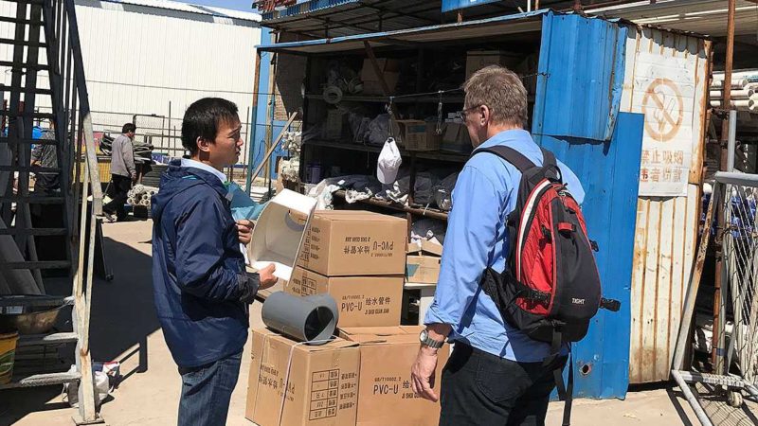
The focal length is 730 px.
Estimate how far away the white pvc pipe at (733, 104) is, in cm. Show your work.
Edge pixels: (710, 104), (756, 104)
Real size ~ 36.0 cm
Size in pixels = 756 - 710 = 46 px
Distance = focal length * real size / size in pixels = 730 * 36.0 / 46 = 571.3 cm
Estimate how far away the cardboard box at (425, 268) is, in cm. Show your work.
Edge pixels: (405, 269), (439, 269)
Real size ~ 30.4 cm
Size in pixels = 439 - 405 = 34 px
Distance = focal length * real size / size in pixels = 730 * 30.4 / 34 = 652.7 cm
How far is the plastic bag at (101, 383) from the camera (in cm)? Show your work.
Edge pixels: (64, 384), (117, 383)
Real size ~ 34.3 cm
Size in pixels = sqrt((117 - 64)**2 + (384 - 383)**2) = 53 px
Distance = focal length * real size / size in pixels = 730 * 34.3 / 53 = 472.4 cm
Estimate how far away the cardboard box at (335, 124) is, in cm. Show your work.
Edge pixels: (336, 109), (332, 139)
Real size ~ 40.5 cm
Size in pixels = sqrt((336 - 332)**2 + (139 - 109)**2) = 30 px
Distance = focal length * real size / size in pixels = 730 * 40.5 / 30 = 985.5 cm
